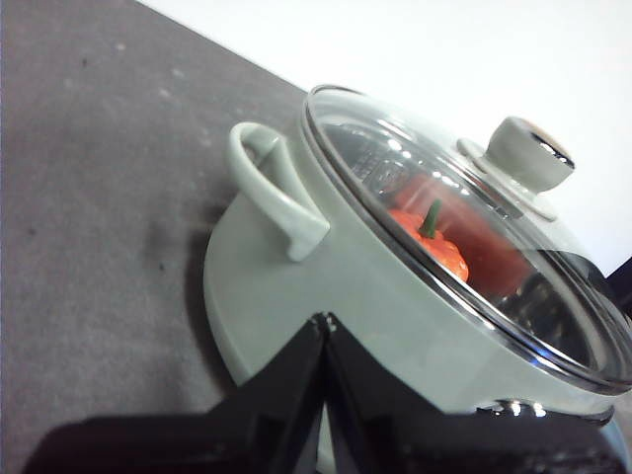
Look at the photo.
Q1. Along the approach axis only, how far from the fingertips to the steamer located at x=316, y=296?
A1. About 66 millimeters.

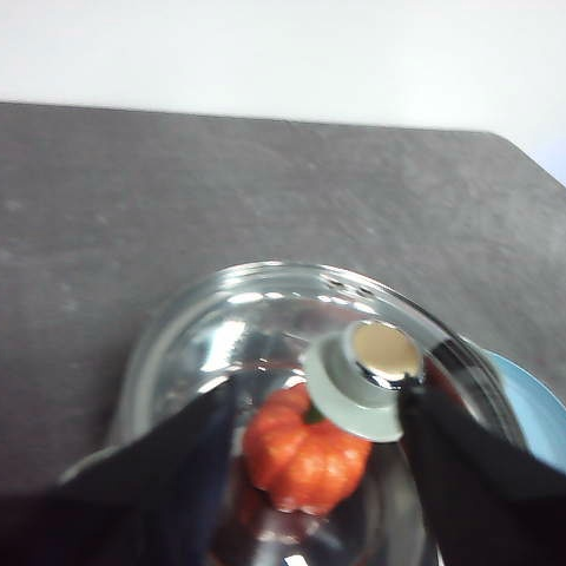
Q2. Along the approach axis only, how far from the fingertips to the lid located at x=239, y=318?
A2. About 209 millimeters.

